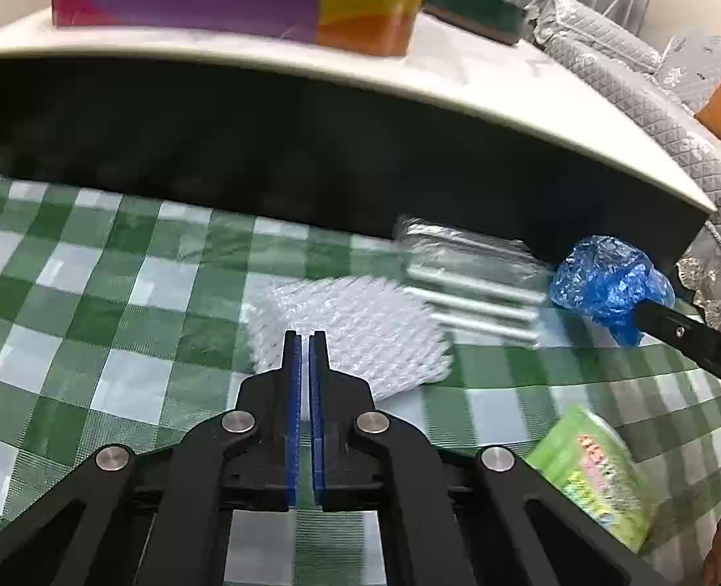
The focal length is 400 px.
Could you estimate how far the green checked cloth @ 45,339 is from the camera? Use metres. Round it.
Roughly 0.14 metres from the viewpoint.
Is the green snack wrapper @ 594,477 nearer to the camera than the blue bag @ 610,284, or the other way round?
Going with the green snack wrapper.
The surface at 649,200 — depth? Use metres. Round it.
Approximately 0.23 metres.
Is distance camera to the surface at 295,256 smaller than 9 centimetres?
Nope
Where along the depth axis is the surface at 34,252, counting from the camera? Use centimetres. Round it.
Maybe 17 centimetres.
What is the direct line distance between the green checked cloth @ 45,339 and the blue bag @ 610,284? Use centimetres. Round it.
It comes to 31 centimetres.
